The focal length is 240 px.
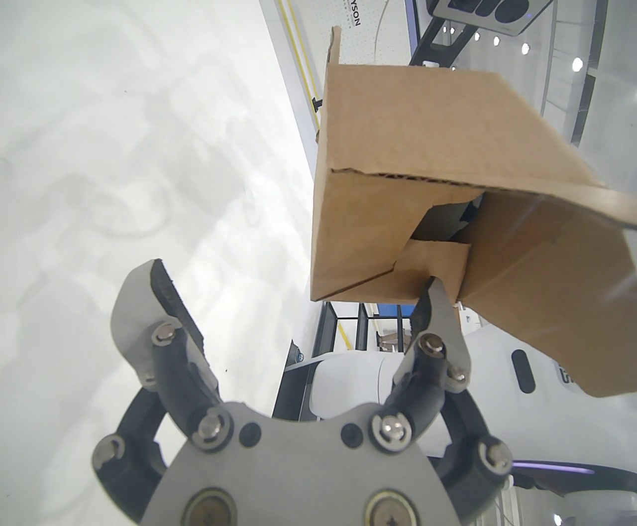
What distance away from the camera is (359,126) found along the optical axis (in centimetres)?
6.7

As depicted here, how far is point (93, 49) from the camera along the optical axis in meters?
0.18

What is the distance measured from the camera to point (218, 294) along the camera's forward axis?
30.9 cm

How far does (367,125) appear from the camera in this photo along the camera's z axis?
67 mm

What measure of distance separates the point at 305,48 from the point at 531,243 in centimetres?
326.8

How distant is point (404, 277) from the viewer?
4.54 inches

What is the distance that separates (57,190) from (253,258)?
0.833ft

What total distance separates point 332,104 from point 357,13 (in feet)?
10.22

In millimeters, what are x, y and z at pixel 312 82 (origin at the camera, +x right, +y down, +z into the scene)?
(87, -2089, 2629)

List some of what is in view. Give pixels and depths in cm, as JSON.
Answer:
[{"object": "carton", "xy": [422, 144], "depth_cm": 6.3}]

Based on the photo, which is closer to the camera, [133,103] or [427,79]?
[427,79]

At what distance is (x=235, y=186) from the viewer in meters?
0.36

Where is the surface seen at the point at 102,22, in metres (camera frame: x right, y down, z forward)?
(-0.178, -0.215, 0.181)

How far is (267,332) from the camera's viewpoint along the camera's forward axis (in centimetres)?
41.4

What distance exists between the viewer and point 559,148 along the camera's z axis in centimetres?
6.5

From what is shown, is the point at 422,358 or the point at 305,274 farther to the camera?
the point at 305,274

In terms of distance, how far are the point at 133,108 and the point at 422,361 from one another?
302 mm
